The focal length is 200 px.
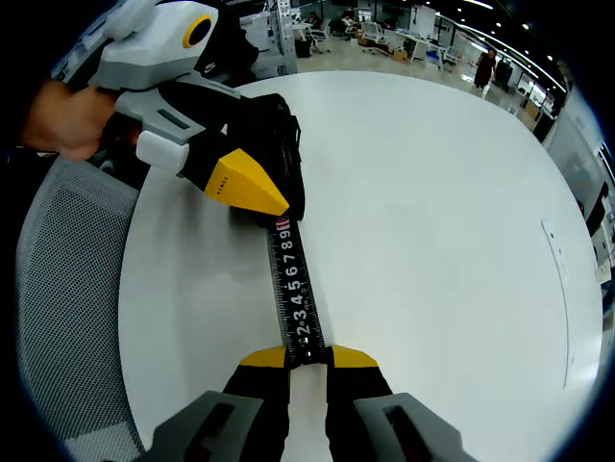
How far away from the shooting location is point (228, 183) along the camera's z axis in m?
0.104

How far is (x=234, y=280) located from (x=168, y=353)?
0.309ft

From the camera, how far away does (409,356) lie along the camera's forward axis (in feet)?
0.385

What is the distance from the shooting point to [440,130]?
0.691 feet

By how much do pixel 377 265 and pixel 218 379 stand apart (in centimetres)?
15.0

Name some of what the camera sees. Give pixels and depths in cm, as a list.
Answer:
- blade (293,279): 11.9 cm

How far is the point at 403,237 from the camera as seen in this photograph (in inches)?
6.02

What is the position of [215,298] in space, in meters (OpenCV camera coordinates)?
(-0.073, 0.042, 0.143)

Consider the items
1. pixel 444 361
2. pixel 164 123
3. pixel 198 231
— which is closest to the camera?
pixel 164 123

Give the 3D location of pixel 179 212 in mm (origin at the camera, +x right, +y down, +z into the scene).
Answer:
(-136, -34, 180)

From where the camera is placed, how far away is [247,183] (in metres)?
0.107

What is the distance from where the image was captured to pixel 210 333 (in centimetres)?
13.3

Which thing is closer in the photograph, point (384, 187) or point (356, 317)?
point (356, 317)

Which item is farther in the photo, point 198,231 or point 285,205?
point 198,231

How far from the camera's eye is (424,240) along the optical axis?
0.151 meters

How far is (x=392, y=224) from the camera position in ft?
0.517

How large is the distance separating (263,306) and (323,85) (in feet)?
1.232

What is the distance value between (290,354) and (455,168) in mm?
248
